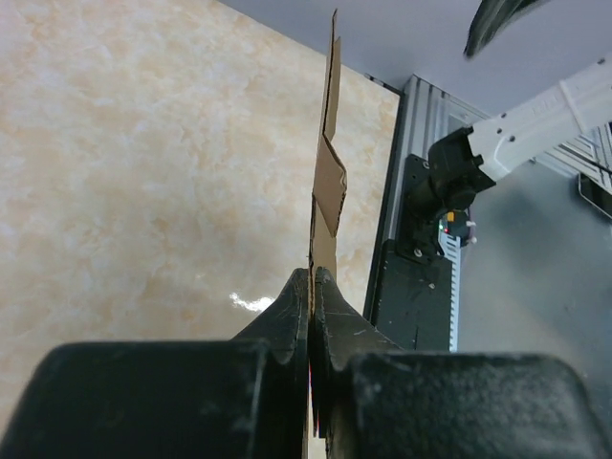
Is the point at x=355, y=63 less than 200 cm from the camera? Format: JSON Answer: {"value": true}
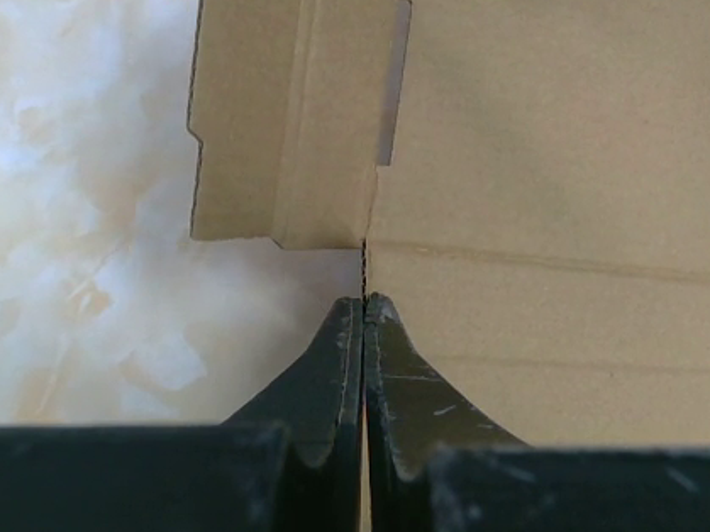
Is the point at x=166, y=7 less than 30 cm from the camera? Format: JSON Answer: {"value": true}
